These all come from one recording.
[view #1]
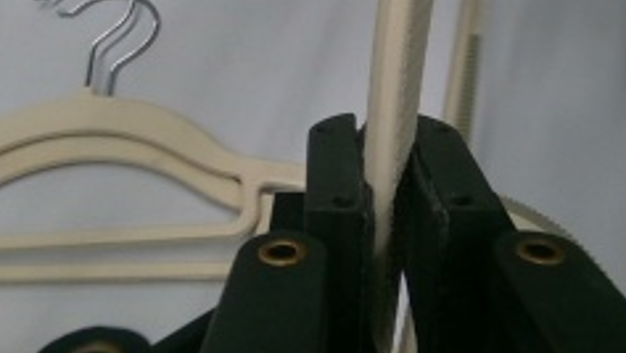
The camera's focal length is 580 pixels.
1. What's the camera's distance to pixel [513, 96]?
about 0.258 meters
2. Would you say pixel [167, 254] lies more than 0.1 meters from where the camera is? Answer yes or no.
yes
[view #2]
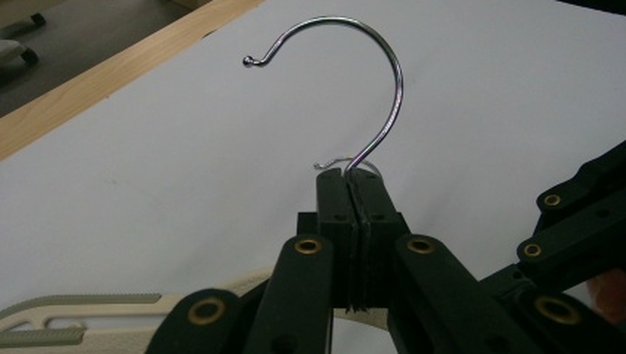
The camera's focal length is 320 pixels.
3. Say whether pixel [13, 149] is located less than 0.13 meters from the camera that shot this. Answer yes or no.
no
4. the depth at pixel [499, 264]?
about 0.191 meters
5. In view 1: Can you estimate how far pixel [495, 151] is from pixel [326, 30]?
about 0.101 meters
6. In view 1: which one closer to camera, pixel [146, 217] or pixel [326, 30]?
pixel [146, 217]
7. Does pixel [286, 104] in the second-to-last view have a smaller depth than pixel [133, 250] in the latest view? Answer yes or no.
no
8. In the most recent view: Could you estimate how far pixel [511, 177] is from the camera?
about 0.225 meters
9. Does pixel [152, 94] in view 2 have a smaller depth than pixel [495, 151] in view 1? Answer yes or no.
no
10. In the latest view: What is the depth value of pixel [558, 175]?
about 0.224 meters
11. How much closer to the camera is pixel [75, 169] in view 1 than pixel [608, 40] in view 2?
0.058 meters
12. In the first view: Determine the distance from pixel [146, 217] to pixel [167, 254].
about 0.019 meters
